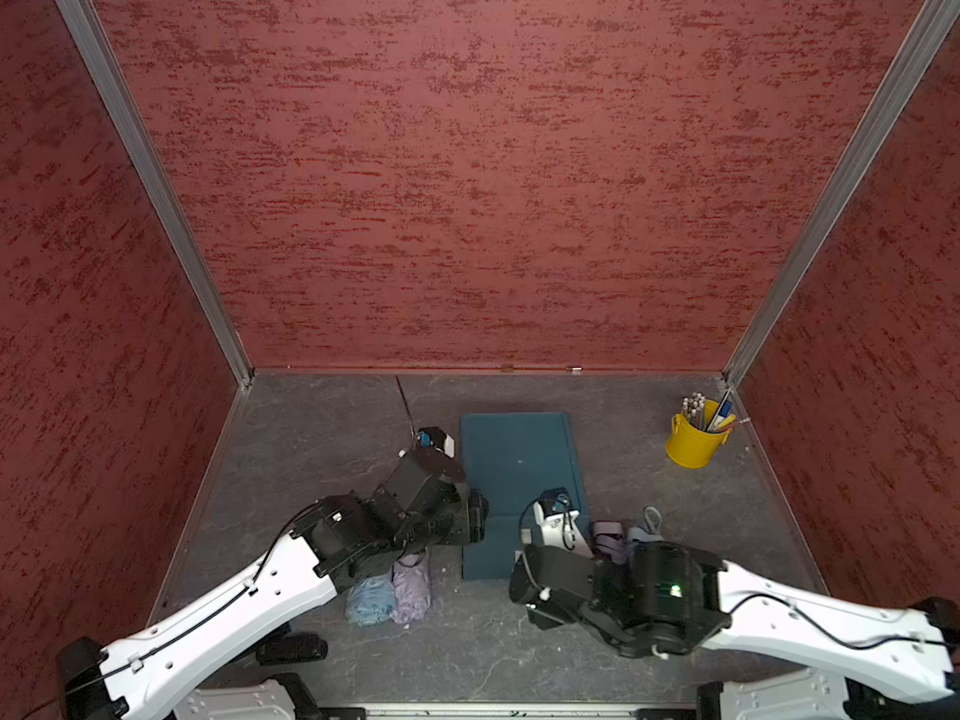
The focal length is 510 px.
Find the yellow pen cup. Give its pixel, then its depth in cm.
(690, 447), 103.2 cm
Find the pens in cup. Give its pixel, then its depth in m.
(712, 416), 1.028 m
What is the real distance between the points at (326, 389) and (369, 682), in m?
0.654
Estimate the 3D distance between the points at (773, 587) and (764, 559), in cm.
60.7
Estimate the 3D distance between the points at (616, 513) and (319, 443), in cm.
62.9
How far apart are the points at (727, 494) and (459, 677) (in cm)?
63.3
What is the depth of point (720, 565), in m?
0.431
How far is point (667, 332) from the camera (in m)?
1.184
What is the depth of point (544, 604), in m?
0.457
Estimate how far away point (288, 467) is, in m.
1.068
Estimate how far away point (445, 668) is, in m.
0.817
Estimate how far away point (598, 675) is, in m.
0.816
